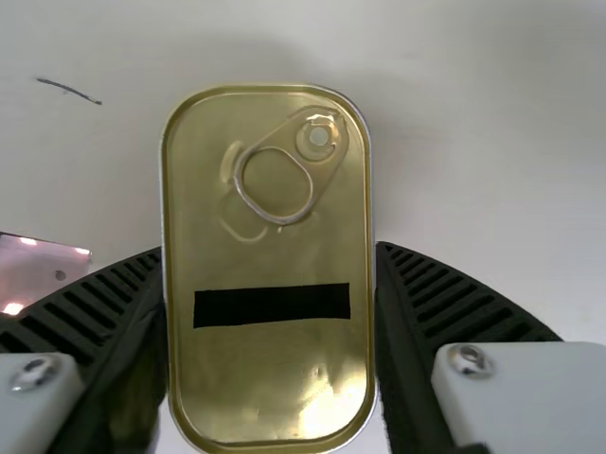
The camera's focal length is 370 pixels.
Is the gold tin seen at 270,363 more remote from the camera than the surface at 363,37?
nope
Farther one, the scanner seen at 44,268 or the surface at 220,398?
the scanner seen at 44,268
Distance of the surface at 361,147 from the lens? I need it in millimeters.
103 mm
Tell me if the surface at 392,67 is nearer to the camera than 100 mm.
nope
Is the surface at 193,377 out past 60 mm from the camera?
yep
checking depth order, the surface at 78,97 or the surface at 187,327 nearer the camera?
the surface at 187,327
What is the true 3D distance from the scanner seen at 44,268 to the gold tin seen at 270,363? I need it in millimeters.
95 mm
